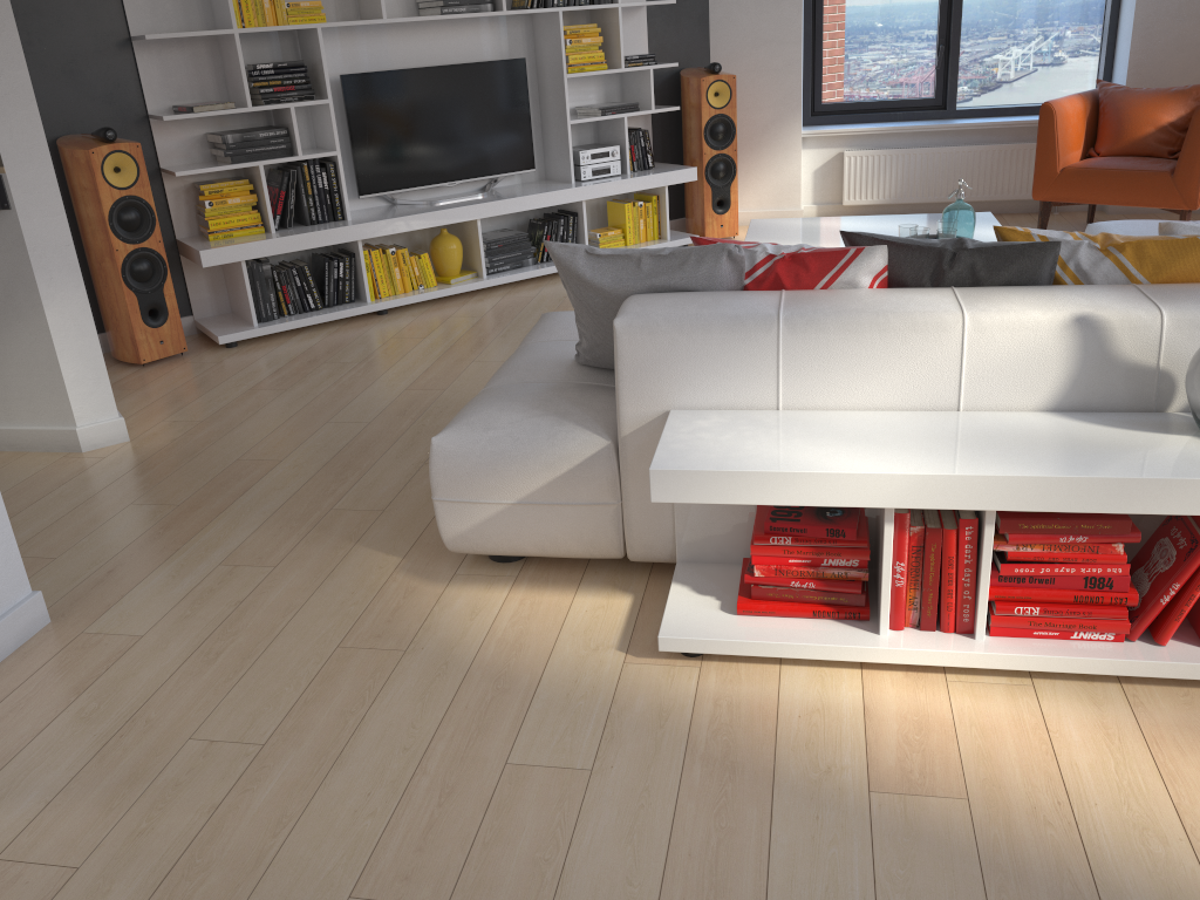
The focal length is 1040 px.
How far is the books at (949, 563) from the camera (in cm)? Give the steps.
Endpoints: (948, 510), (948, 632)
True size ≈ 27.7 cm
Size in the image = 632 − 510 = 122 px
Distance from the camera = focal length × true size / size in the image = 1040 × 27.7 / 122 = 236.1 cm
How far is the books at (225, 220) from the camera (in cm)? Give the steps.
Endpoints: (198, 224), (260, 217)
True size ≈ 31.6 cm
Size in the image = √((260 − 198)² + (224 − 217)²) = 62 px
Distance from the camera = focal length × true size / size in the image = 1040 × 31.6 / 62 = 530.1 cm
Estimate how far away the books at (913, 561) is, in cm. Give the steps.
Endpoints: (918, 509), (912, 628)
True size ≈ 27.0 cm
Size in the image = √((918 − 912)² + (628 − 509)²) = 119 px
Distance from the camera = focal length × true size / size in the image = 1040 × 27.0 / 119 = 236.0 cm
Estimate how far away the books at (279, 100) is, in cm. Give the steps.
Endpoints: (251, 101), (315, 97)
True size ≈ 31.8 cm
Size in the image = √((315 − 251)² + (101 − 97)²) = 64 px
Distance from the camera = focal length × true size / size in the image = 1040 × 31.8 / 64 = 516.8 cm
